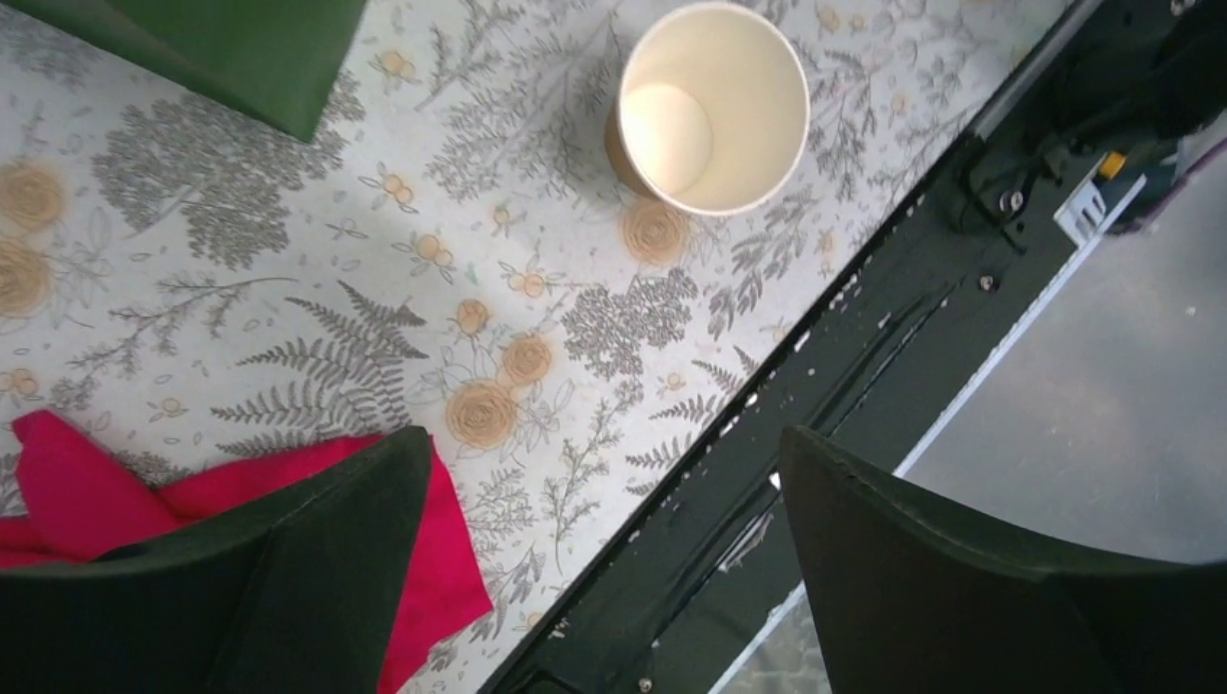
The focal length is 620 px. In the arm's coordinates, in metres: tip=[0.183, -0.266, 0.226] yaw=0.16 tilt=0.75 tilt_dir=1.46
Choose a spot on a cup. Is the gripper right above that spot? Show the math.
Cup: pixel (705, 143)
Spot straight below the gripper: (523, 329)
Gap right in the picture ~ 0.105 m
Gap up in the picture ~ 0.105 m
Picture right, in the arm's axes = (cos(yaw), sin(yaw)) = (cos(0.16), sin(0.16)) = (0.987, 0.159)
Picture up, in the arm's axes = (-sin(yaw), cos(yaw)) = (-0.159, 0.987)
Move = gap right * picture right + gap up * picture up = 0.105 * (0.987, 0.159) + 0.105 * (-0.159, 0.987) = (0.087, 0.120) m
New position = tip + move = (0.183, -0.266) + (0.087, 0.120) = (0.270, -0.146) m
Length of the move = sqrt(0.087**2 + 0.120**2) = 0.148 m
Lined up (within 0.02 m)? 0.148 >= 0.02, so no
